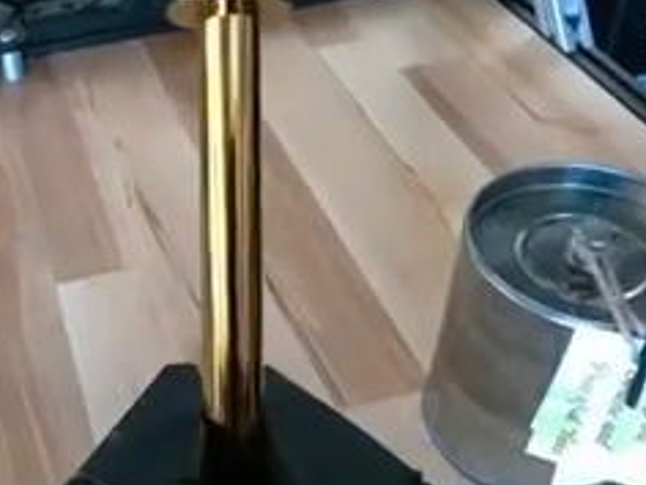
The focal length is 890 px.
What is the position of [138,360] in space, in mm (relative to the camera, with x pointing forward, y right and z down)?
(361, -77, 49)

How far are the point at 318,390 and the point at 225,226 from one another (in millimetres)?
272

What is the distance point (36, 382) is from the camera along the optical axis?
34.9 centimetres

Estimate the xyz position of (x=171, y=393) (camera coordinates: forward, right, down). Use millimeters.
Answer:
(94, -16, 16)

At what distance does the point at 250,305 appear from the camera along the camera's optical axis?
9.4 cm

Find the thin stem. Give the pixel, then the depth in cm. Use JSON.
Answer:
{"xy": [220, 357], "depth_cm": 9.2}

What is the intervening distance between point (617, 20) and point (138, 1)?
0.354m

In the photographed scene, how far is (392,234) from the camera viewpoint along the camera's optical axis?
43.2 cm

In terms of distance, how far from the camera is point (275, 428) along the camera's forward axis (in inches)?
3.41

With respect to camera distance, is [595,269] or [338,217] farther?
[338,217]

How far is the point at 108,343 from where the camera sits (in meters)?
0.368

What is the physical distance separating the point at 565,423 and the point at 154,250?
0.205 meters

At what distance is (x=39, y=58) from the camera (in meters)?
0.541

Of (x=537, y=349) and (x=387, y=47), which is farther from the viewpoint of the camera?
(x=387, y=47)

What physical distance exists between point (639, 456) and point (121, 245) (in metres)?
0.237

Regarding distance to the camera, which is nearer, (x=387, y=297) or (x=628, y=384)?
(x=628, y=384)

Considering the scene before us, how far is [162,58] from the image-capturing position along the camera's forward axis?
1.790 ft

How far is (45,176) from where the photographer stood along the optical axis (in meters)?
0.452
